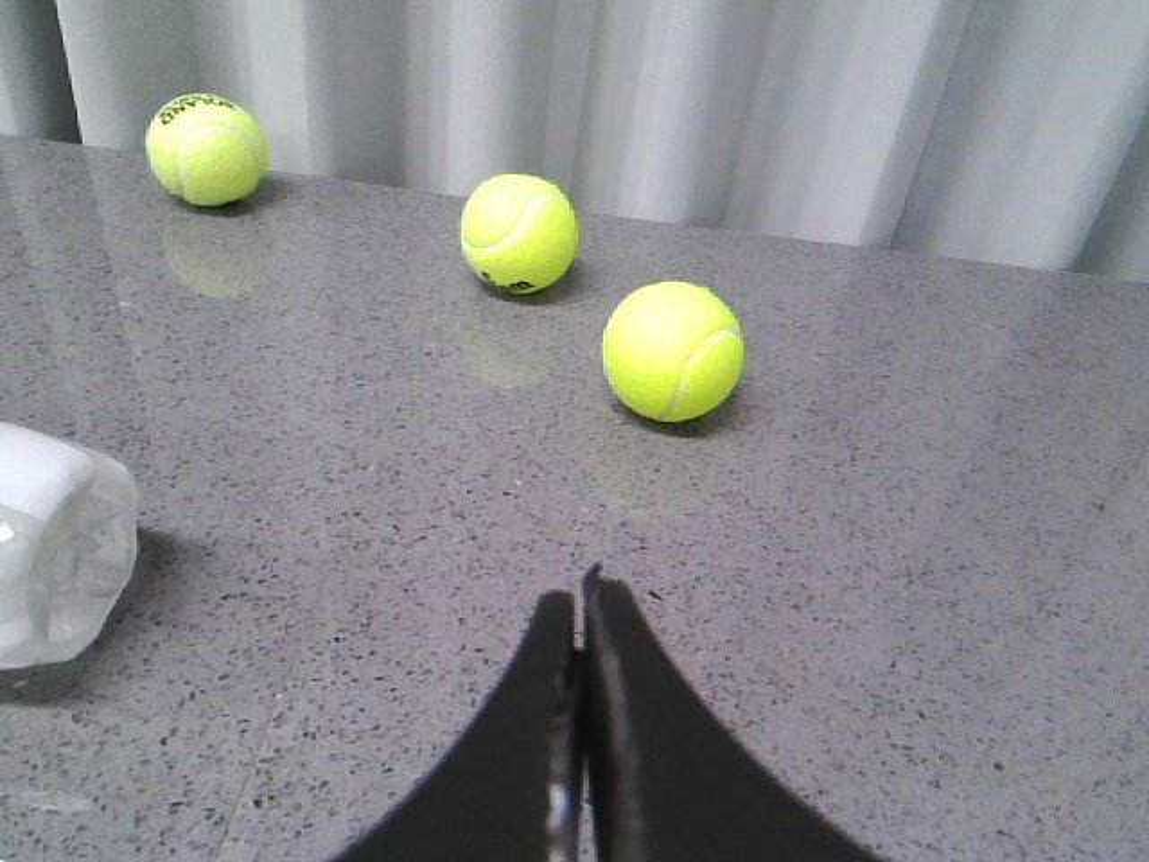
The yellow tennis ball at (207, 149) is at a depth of 522 millimeters.
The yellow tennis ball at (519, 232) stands 61 millimeters high.
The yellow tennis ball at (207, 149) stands 63 millimeters high.
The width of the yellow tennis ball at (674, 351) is 64 millimeters.
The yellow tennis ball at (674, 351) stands 61 millimeters high.
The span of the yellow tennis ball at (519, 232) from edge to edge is 65 millimeters.
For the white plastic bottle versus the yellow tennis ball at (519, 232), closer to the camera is the white plastic bottle.
